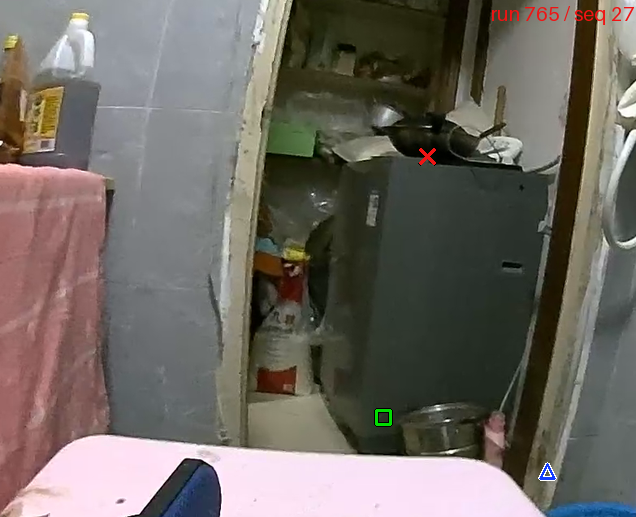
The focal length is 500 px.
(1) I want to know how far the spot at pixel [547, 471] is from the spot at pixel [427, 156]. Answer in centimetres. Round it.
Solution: 94 centimetres.
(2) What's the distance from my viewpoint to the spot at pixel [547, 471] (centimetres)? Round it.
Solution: 102 centimetres.
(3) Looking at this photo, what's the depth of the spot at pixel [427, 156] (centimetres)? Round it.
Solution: 143 centimetres.
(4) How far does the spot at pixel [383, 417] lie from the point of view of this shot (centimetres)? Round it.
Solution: 133 centimetres.
